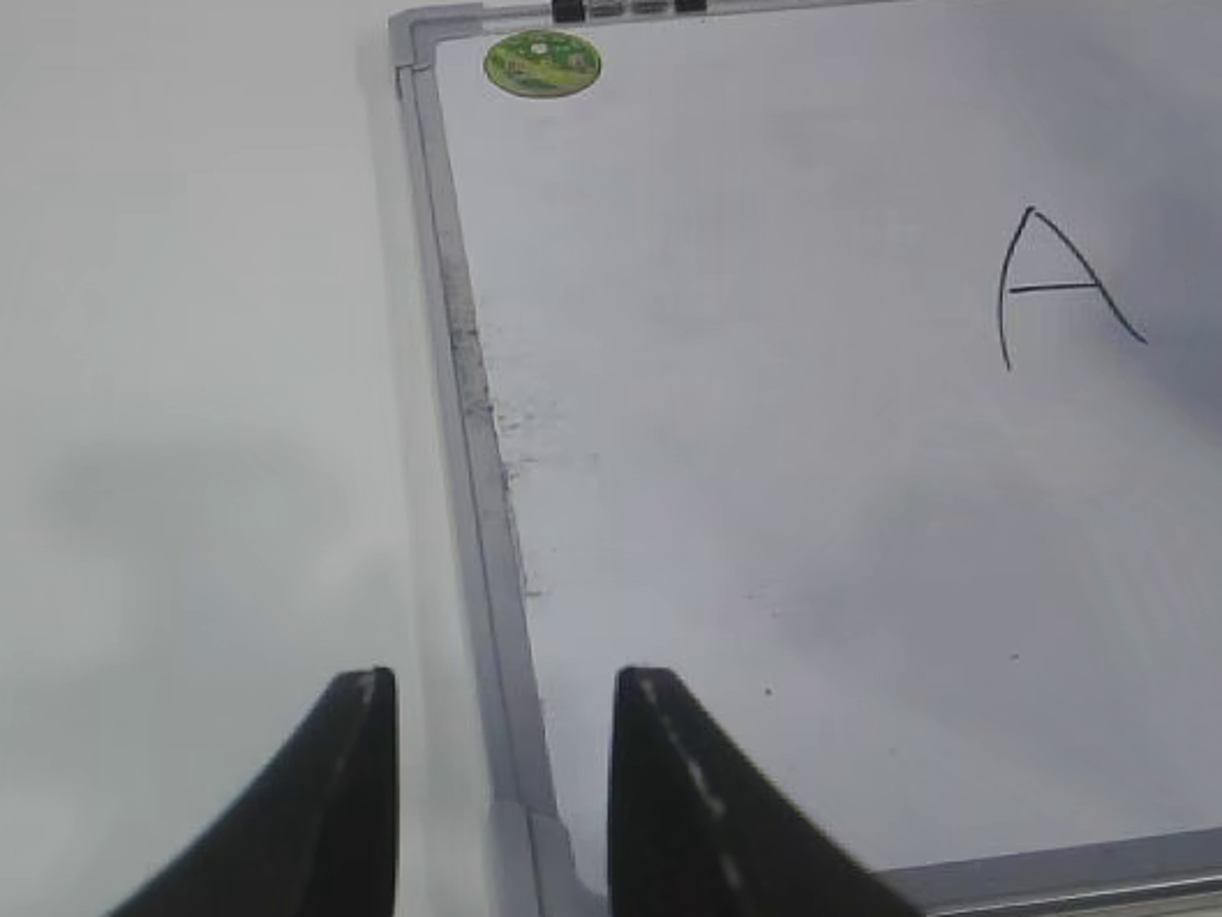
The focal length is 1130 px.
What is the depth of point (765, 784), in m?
0.09
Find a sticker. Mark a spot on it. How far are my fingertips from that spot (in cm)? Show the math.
Where the fingertips would meet: pixel (509, 787), depth ≈ 12.0 cm
Sticker: pixel (532, 63), depth ≈ 53.5 cm
Ahead = object depth - fingertip depth = 53.5 - 12.0 = 41.5 cm
Right of the fingertips ≈ 2.0 cm
Down from the fingertips ≈ -21.8 cm
Straight-line distance = sqrt(ahead^2 + right^2 + down^2) = sqrt(41.5^2 + 2.0^2 + (-21.8)^2) = 46.9 cm
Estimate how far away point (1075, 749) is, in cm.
32.3
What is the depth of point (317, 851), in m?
0.08
